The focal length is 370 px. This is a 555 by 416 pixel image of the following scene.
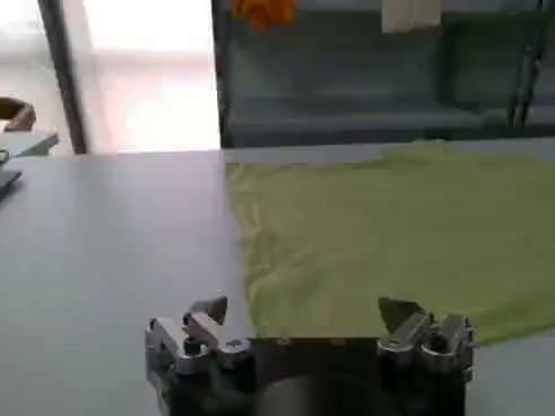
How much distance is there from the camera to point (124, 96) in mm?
1692

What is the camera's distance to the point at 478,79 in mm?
1523

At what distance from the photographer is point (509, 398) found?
8.36 inches

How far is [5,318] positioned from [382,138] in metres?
1.550

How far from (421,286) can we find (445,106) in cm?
132.2

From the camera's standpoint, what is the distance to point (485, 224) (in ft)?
1.333

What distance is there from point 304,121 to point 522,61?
27.39 inches

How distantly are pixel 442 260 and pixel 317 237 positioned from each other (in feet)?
0.396

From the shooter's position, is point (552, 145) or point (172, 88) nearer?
point (552, 145)

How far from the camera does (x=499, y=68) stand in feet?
5.007

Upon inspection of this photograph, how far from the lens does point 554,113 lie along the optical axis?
1363 millimetres

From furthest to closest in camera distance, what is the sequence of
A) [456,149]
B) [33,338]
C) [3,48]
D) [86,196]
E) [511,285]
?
1. [3,48]
2. [456,149]
3. [86,196]
4. [511,285]
5. [33,338]

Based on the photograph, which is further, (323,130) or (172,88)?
(172,88)

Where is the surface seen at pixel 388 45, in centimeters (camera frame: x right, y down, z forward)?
(44.9, -65.8, 151.2)

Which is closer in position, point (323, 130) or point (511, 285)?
point (511, 285)

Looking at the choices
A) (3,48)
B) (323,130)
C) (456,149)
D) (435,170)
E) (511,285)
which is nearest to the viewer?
(511,285)

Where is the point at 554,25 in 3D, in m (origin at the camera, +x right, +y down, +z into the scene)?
(1.163, -0.767, 1.553)

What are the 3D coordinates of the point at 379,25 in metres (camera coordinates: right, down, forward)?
(0.403, -0.723, 1.475)

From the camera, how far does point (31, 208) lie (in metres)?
0.458

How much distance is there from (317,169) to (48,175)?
1.339ft

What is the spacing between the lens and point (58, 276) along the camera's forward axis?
1.071 ft

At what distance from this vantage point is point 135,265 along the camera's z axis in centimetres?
34.2

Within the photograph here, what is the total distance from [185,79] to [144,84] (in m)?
0.188
